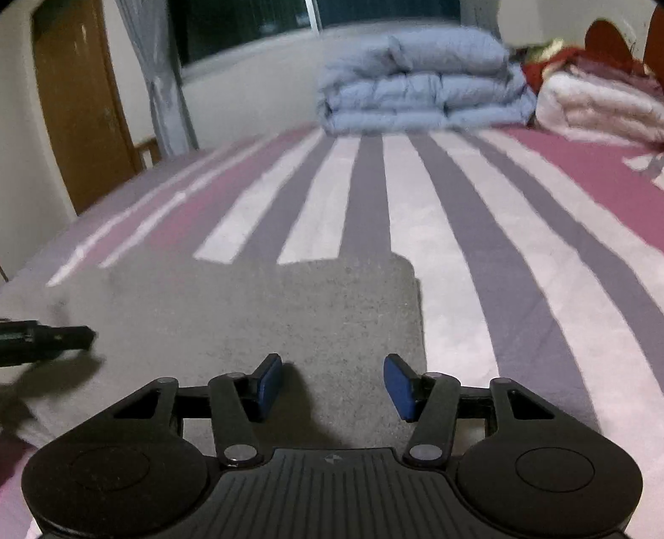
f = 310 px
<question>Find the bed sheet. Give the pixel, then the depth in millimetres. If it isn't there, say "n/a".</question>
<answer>482,247, 235 millimeters</answer>
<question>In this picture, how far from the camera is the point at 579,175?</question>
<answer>346 millimeters</answer>
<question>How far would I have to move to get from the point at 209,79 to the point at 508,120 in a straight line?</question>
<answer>1533 millimeters</answer>
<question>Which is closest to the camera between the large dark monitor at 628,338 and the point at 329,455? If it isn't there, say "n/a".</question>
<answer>n/a</answer>
